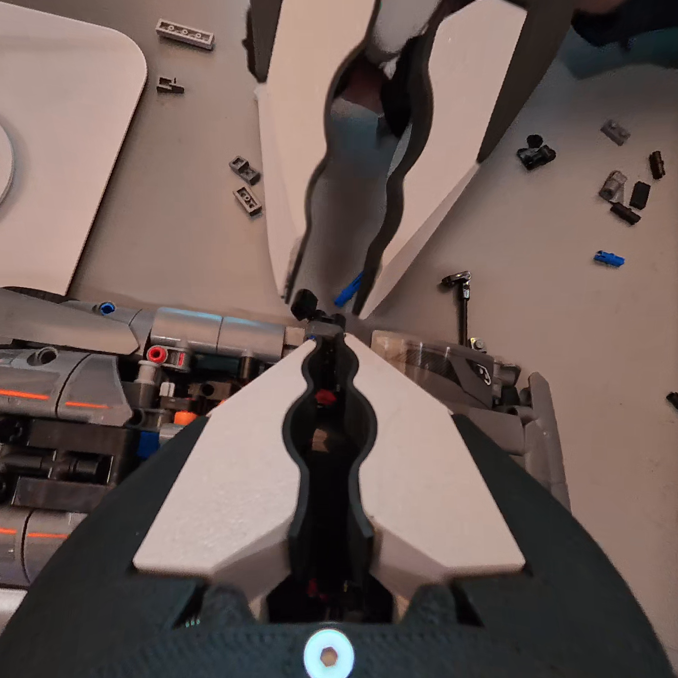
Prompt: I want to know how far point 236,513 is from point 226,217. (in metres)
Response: 0.185 m.

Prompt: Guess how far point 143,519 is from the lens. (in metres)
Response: 0.067 m.

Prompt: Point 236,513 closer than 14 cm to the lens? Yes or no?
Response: Yes.

